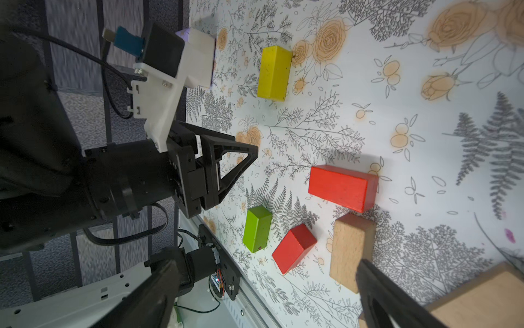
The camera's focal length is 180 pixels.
**Question:** what sideways move puts the gripper in line with the tan block at pixel 353,231?
**Answer:** right: 0.082 metres

**Question:** To aim at the yellow block at pixel 275,66, where should the TCP go, across and up or down?
**Answer:** right: 0.012 metres / up: 0.088 metres

**Question:** Do you know how far the fingertips are from the green block at pixel 259,215?
**Answer:** ~0.192 metres

**Question:** how much left or right till im lined up with the red block at pixel 346,187
**Answer:** right: 0.076 metres

**Question:** How far is the yellow block at pixel 275,66 from where the picture was taken?
**Answer:** ~0.237 metres

**Question:** From where this photo was taken, how far away is the tan block at pixel 353,231?
**Answer:** ~0.171 metres

